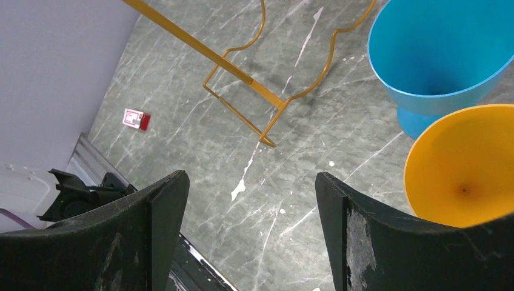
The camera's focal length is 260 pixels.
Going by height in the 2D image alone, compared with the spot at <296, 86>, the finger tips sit lower.
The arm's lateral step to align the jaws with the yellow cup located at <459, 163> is 0.157 m right.
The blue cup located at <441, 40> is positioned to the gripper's right.
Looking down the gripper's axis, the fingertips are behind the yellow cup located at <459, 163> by 0.035 m.
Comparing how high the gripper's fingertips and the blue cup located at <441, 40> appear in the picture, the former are lower.
